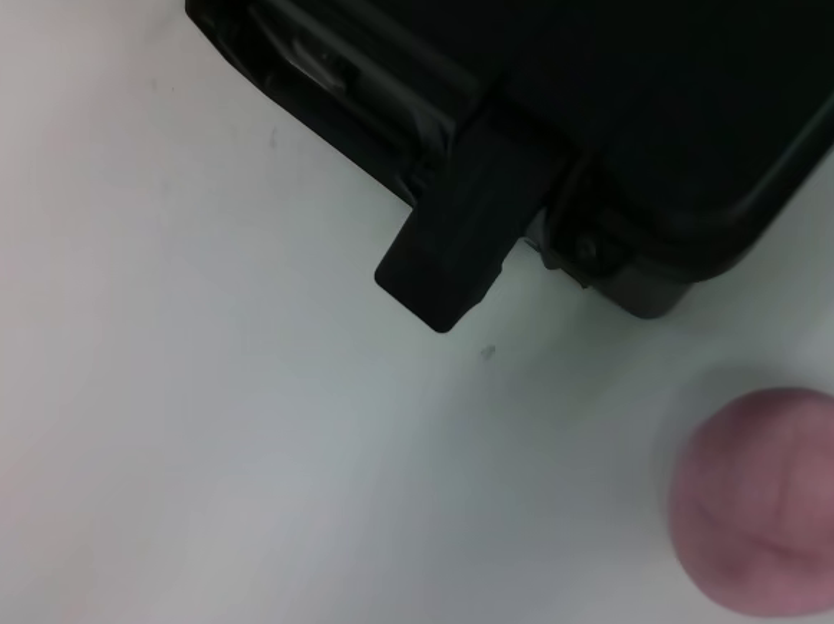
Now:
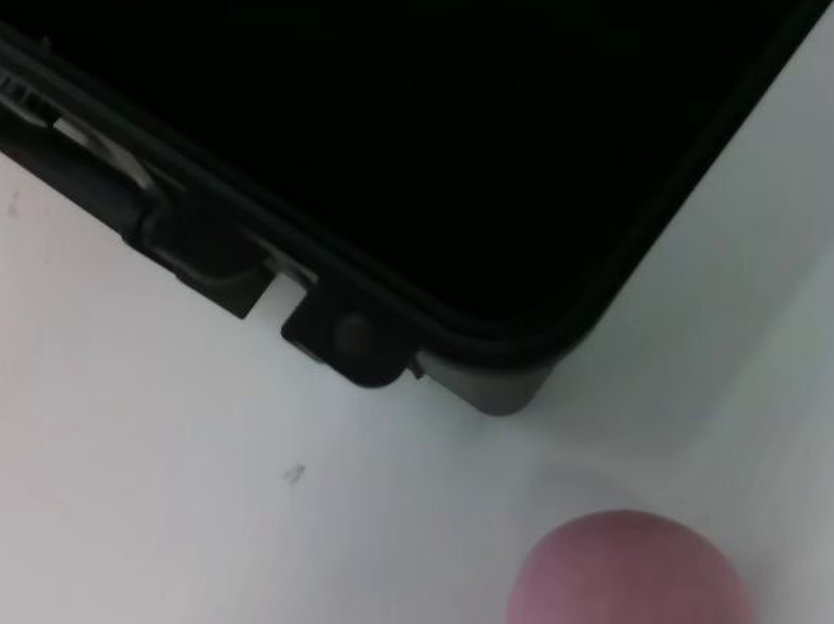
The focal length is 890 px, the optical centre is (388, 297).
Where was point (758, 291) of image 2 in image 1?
out of view
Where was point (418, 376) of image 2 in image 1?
[586, 288]
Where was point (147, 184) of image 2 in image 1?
[425, 135]
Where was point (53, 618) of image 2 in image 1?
[308, 443]
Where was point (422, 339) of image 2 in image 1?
[636, 249]
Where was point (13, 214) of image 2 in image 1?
[274, 147]
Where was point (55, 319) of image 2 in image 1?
[307, 229]
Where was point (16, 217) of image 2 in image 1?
[276, 149]
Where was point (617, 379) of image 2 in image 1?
[742, 299]
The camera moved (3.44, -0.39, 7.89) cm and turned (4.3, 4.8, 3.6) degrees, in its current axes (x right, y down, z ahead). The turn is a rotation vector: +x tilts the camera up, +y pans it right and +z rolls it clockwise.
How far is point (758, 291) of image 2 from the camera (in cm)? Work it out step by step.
Match in image 1: out of view, so can't triangulate
Estimated depth ~ 23.0 cm
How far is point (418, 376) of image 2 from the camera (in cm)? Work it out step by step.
Match in image 1: (586, 288)
Lens distortion: small
Without the rotation = (586, 288) rotated by (-4.3, -4.8, -3.6) degrees = (510, 345)
Parallax in x = 510 - 418 = 92 px
Pixels from centre = 510 - 388 = 122 px
Depth = (focal length * move right - pixels from centre * move ahead) / parallax = (890 * 3.44 - 122 * 7.89) / 92 = (3061.6 - 962.58) / 92 = 2099.02 / 92 = 22.8 cm
